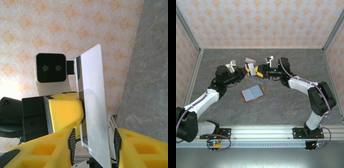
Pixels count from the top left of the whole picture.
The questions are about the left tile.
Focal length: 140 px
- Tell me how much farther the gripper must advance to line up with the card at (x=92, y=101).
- 0.021 metres
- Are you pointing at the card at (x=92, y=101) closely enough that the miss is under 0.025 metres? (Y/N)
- Y
